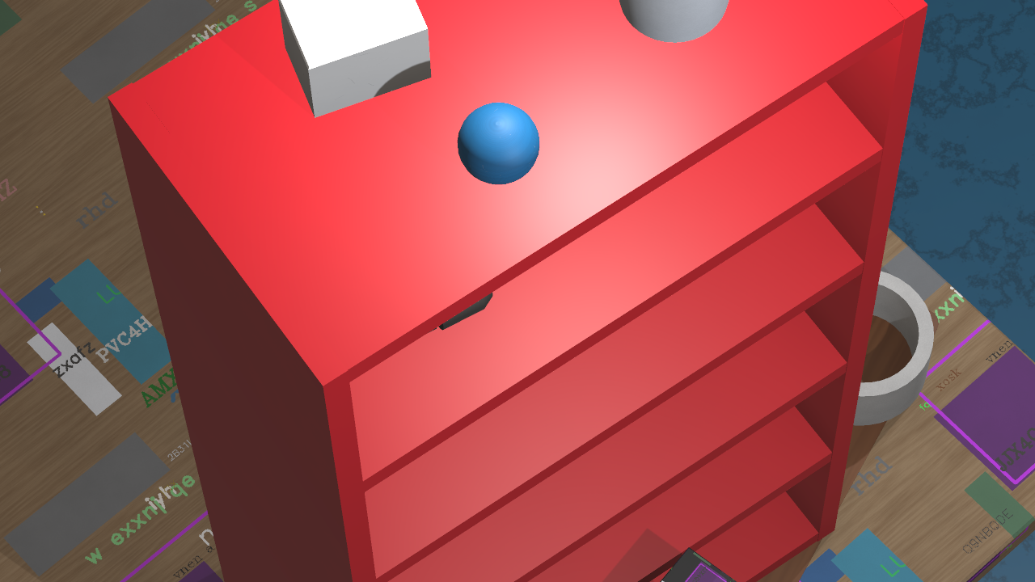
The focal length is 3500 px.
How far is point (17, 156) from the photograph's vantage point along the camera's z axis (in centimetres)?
249.4

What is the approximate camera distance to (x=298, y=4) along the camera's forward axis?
169.1 cm

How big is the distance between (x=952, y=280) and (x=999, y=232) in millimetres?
66

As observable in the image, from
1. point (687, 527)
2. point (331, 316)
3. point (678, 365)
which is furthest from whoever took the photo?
point (687, 527)

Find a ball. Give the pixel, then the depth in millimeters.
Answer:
[498, 143], 1669 millimeters

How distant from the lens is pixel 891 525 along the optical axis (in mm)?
2359

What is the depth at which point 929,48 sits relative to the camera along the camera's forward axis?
10.762 feet

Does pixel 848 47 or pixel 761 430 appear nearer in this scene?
pixel 848 47

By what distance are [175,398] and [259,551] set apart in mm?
323

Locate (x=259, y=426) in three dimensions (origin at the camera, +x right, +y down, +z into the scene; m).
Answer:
(-0.138, 0.072, 1.866)

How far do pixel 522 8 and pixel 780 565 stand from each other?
70.5cm

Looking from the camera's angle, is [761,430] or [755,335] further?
[761,430]

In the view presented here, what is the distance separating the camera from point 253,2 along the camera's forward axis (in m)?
2.55

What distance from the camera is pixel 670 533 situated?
2198mm

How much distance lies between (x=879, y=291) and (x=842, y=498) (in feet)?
0.48

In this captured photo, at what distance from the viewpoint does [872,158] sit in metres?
1.86

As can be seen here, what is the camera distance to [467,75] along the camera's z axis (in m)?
1.73

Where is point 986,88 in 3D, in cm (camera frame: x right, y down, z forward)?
(43.7, -18.9, 326.0)
